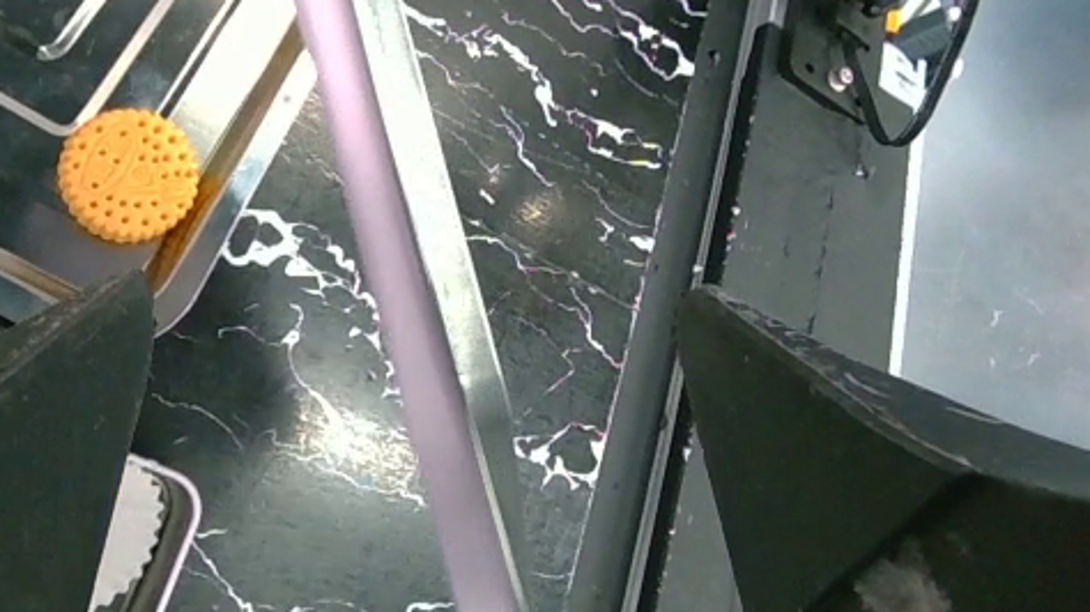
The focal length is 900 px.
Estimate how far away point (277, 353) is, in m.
0.34
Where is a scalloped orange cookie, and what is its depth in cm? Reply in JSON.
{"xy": [129, 169], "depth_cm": 31.8}
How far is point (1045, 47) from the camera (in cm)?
64.0
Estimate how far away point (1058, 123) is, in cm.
62.1
